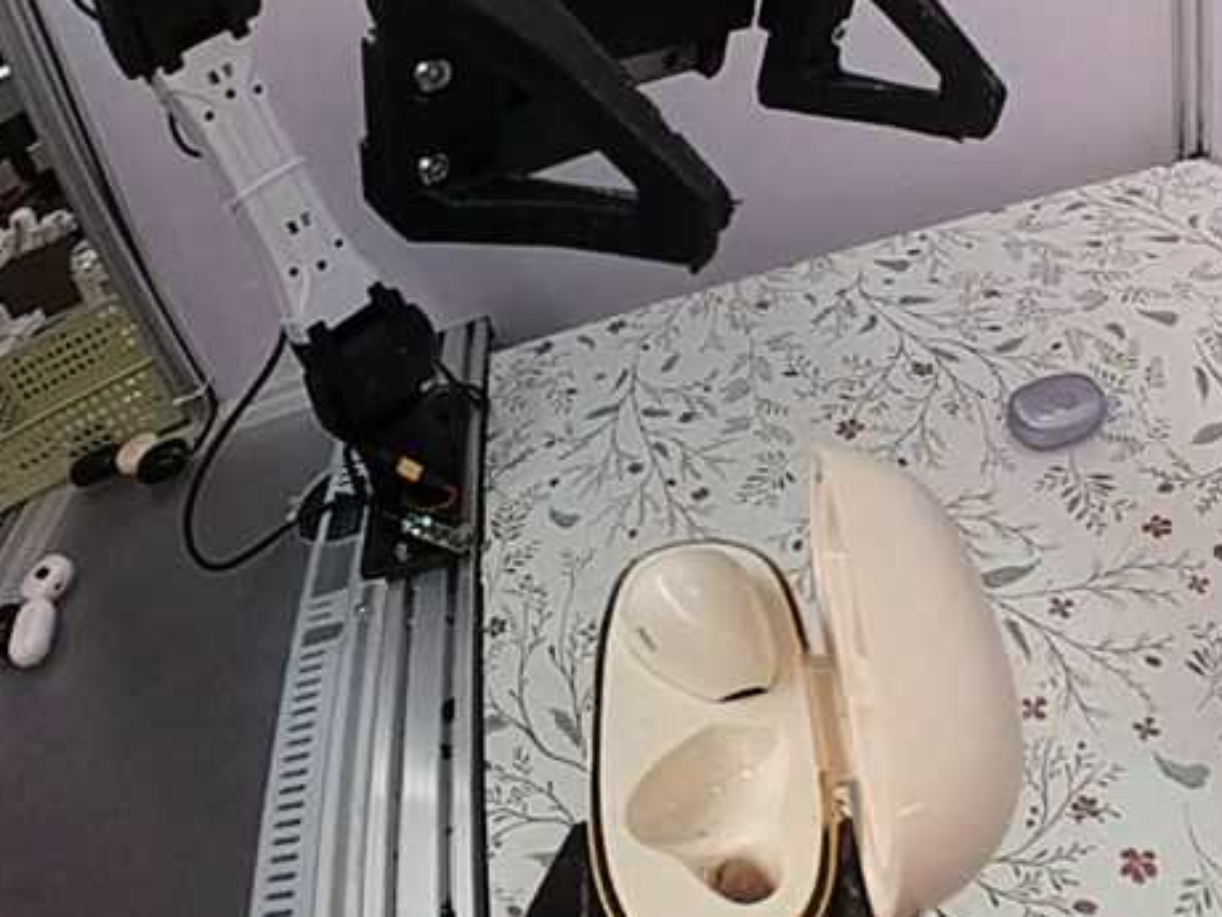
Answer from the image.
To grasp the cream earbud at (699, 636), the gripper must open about 1.4 cm.
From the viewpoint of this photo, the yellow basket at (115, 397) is 77.3 cm away.
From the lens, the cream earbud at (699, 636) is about 9.0 cm away.
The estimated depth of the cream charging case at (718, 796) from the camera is 8.0 cm.
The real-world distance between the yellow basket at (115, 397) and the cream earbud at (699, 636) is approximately 90.3 cm.
